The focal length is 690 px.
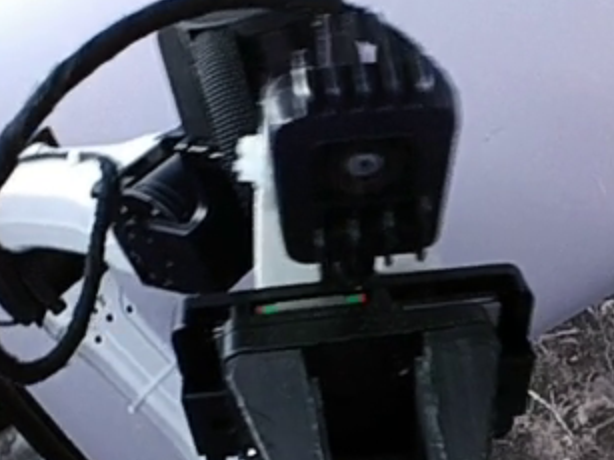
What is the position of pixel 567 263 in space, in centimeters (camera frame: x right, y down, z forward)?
(29.0, 3.3, 72.7)

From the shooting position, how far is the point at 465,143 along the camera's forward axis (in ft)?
2.246

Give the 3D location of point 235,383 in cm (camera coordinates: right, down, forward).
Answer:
(-1.8, 3.6, 16.2)

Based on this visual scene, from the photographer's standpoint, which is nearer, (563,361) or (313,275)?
(313,275)

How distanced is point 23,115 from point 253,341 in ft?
0.255

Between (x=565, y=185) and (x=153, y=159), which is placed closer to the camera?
(x=153, y=159)

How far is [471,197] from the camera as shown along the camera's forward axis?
699mm

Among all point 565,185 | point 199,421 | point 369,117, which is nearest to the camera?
point 369,117

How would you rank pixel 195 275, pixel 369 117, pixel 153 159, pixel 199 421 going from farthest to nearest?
pixel 153 159
pixel 195 275
pixel 199 421
pixel 369 117

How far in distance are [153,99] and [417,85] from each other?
1.829ft

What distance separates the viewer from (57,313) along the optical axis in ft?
1.581

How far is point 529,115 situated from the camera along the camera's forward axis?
0.682m

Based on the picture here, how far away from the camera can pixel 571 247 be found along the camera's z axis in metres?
0.723

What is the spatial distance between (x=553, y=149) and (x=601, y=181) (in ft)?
0.234

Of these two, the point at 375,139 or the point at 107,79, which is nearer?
the point at 375,139

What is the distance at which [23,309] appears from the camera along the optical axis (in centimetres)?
47.3

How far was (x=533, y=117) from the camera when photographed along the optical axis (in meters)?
0.684

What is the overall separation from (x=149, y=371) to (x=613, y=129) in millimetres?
539

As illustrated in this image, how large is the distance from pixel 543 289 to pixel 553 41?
274mm

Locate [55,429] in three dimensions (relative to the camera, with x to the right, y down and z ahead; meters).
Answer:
(-0.296, 0.220, 0.736)

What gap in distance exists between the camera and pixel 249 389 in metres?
0.160

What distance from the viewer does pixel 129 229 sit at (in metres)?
0.303

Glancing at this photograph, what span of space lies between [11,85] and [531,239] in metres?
0.559
